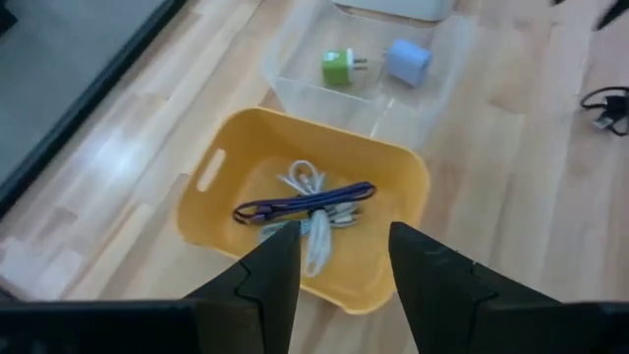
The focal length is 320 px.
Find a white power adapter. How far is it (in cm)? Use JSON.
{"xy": [407, 58], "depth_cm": 37.0}
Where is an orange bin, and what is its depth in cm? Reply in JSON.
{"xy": [265, 139], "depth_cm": 35.7}
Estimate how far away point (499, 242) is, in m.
0.32
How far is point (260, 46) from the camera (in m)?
0.46
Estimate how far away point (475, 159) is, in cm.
35.7
